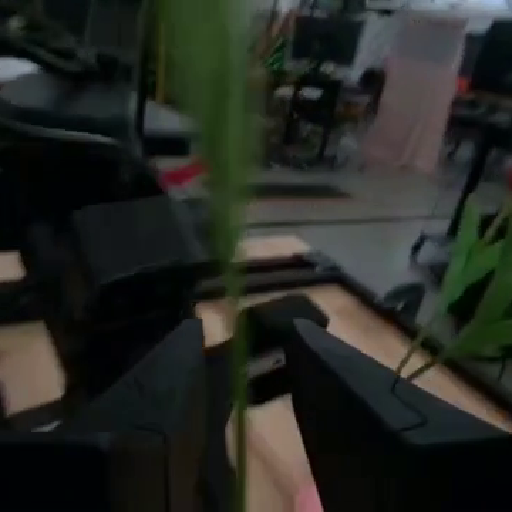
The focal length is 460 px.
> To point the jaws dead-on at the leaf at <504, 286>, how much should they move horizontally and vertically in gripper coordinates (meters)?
Move the gripper 0.179 meters to the right and 0.064 meters down.
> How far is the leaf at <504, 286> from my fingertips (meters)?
The gap is 0.256 meters.
